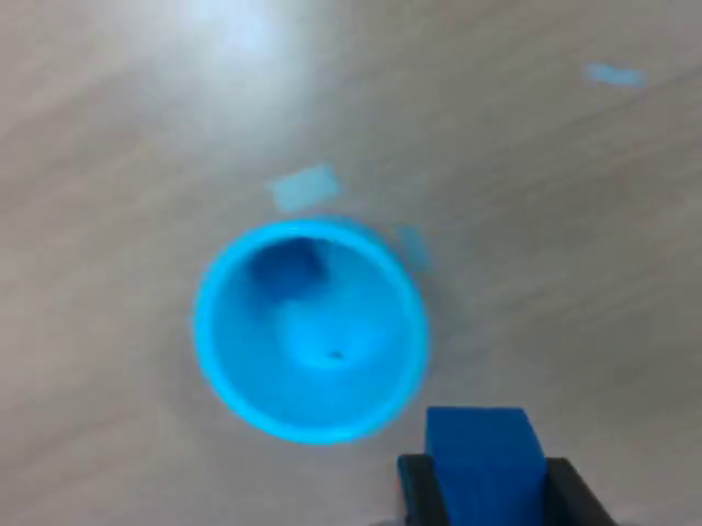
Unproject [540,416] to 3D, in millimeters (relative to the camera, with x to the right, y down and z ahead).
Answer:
(103, 82, 365)

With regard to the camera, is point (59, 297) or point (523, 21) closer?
point (523, 21)

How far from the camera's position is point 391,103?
0.333 metres

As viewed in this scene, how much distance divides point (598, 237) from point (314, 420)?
0.553 ft

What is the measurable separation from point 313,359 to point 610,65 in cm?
20.8

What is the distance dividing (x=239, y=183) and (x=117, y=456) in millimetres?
177

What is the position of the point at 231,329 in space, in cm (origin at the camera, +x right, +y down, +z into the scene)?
(-5.7, 3.1, 32.2)

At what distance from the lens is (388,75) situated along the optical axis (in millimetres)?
330

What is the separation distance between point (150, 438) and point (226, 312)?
0.388 ft

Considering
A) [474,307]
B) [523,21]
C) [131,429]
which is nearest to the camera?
[523,21]

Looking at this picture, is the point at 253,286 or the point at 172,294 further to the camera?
the point at 172,294

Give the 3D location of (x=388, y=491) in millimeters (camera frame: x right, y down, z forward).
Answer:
(22, 129, 382)

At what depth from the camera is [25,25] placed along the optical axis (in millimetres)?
339

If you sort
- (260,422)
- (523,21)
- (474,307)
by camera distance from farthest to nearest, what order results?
(474,307), (523,21), (260,422)

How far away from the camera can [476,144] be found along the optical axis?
13.17 inches

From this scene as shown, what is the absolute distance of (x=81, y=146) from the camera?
351 mm

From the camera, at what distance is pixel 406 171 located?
34.1 cm

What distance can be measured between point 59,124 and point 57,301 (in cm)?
9.6

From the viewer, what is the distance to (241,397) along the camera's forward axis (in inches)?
11.86

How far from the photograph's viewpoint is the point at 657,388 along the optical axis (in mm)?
356

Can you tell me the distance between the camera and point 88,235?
0.362 m

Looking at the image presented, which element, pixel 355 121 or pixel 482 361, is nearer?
pixel 355 121

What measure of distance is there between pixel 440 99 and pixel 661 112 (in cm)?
10.5
